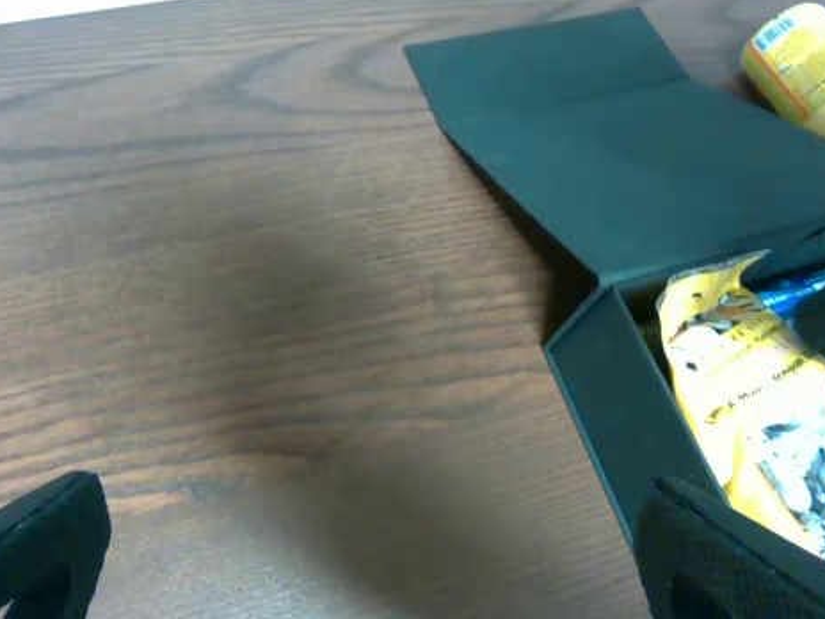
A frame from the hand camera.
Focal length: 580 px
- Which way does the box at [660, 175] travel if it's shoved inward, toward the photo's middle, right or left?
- left
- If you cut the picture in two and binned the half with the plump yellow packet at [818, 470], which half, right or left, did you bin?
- right
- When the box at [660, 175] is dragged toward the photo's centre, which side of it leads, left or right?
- left
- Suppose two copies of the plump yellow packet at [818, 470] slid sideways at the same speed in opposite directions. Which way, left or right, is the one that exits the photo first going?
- right
